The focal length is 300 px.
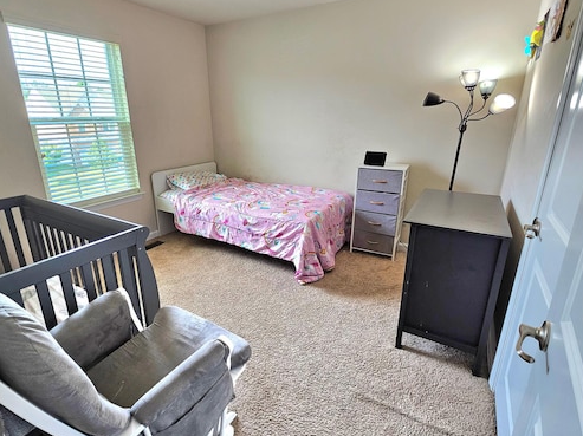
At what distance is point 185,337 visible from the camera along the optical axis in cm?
137

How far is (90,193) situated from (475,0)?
3.91m

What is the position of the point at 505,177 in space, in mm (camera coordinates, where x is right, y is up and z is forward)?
(1834, 348, 2706)

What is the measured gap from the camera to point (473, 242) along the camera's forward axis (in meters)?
1.64

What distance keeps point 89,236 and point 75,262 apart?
0.39 m

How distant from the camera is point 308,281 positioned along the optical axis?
2.72m

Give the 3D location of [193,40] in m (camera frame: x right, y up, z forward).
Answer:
(-1.23, 2.21, 3.71)

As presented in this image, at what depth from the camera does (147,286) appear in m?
1.48

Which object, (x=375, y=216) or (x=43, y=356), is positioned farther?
(x=375, y=216)

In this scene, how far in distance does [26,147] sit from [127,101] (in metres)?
1.04

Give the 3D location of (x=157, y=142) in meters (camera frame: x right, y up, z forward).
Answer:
(-1.58, 0.89, 3.49)

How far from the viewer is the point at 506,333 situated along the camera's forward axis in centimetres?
156

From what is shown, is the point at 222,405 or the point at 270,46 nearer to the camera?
the point at 222,405

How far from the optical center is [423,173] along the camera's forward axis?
10.4ft

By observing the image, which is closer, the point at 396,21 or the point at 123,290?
the point at 123,290

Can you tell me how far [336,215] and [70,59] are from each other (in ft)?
9.28

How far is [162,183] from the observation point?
3.59m

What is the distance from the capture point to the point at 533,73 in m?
2.21

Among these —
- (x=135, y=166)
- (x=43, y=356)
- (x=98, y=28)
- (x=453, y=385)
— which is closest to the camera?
(x=43, y=356)

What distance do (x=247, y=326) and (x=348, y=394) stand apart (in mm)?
809

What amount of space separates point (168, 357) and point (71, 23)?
2973 millimetres

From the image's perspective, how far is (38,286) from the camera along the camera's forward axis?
3.70 feet

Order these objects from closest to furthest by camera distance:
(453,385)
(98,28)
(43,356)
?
(43,356), (453,385), (98,28)
